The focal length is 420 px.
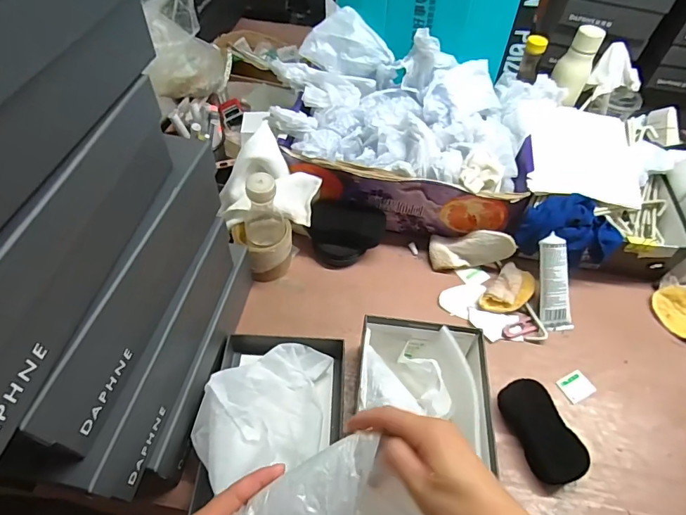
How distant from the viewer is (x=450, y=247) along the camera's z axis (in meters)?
0.704

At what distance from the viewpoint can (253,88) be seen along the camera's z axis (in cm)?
84.1

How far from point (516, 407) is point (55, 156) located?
0.570 m

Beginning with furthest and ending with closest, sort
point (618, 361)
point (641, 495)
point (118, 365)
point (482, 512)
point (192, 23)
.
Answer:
point (192, 23), point (618, 361), point (641, 495), point (118, 365), point (482, 512)

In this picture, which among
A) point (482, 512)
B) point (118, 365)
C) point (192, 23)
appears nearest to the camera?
point (482, 512)

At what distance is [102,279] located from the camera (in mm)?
329

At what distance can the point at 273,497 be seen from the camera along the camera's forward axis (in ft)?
1.093

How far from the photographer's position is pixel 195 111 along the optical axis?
2.388 feet

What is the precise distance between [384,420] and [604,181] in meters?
0.623

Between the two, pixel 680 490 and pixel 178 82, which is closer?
pixel 680 490

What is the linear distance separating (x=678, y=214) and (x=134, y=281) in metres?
0.812

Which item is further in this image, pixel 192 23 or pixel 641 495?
pixel 192 23

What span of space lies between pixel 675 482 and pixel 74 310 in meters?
0.698

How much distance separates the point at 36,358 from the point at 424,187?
1.733ft

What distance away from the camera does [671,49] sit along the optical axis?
2.769ft

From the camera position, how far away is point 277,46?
0.968 m

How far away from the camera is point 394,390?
19.89 inches

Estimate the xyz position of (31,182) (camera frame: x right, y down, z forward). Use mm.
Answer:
(-184, -44, 250)

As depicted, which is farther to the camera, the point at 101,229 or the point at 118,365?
the point at 118,365

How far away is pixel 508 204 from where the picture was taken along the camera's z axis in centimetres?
64.5

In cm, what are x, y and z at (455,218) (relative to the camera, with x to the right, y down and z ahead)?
(18.5, -6.4, 69.2)

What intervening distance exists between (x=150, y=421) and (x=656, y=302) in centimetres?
75.3

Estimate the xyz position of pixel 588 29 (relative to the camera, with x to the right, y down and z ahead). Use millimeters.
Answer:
(444, -412, 764)
